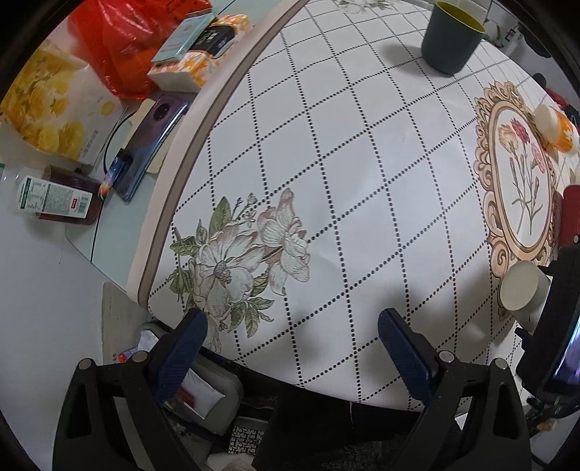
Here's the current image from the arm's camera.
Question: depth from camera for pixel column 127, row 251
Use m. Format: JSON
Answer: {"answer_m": 0.245}

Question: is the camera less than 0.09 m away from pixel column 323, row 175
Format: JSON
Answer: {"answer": false}

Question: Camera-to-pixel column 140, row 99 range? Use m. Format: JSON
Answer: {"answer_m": 0.239}

